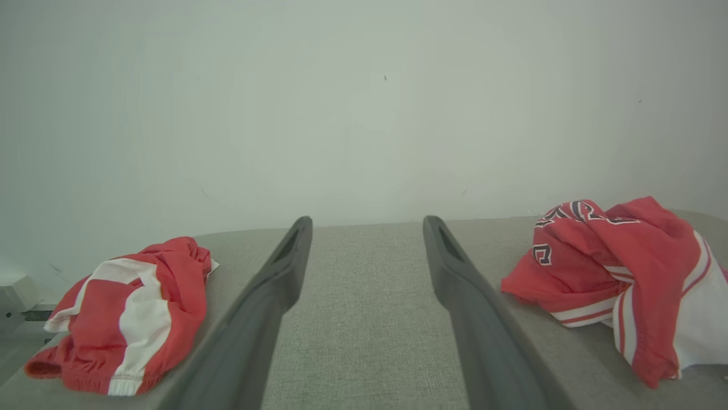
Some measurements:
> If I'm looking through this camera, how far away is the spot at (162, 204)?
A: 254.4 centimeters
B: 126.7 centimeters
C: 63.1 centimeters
C
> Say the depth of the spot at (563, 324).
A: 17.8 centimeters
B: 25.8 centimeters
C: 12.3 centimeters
B
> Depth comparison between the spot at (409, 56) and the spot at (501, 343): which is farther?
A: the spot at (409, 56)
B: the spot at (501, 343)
A
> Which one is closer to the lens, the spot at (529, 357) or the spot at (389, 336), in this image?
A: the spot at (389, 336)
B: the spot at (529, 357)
B
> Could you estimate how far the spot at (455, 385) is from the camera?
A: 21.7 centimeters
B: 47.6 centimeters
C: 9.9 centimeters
A
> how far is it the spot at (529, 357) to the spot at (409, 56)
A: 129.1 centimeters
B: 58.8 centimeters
B
